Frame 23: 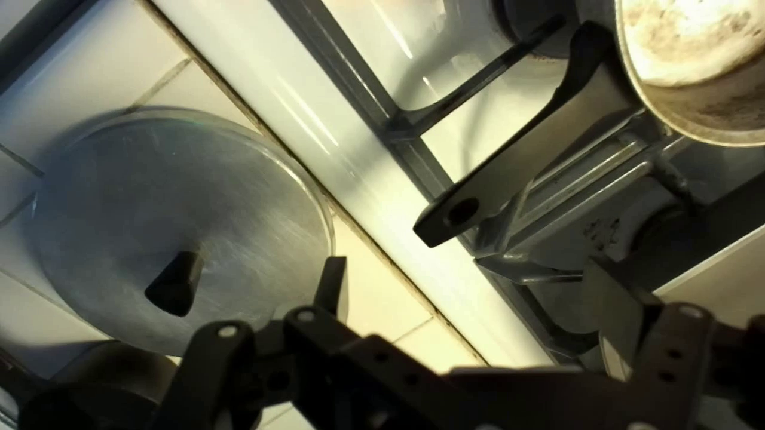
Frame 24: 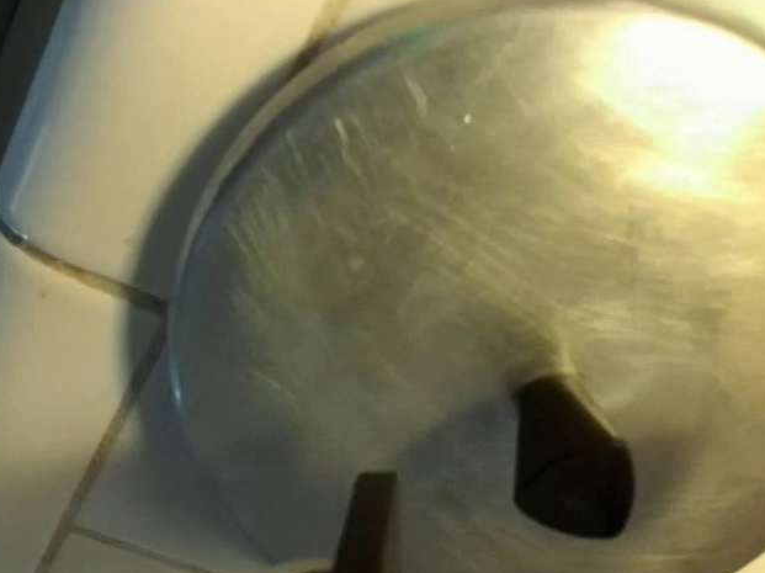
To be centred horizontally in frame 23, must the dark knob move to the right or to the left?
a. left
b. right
b.
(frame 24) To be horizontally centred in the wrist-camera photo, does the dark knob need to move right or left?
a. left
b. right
a.
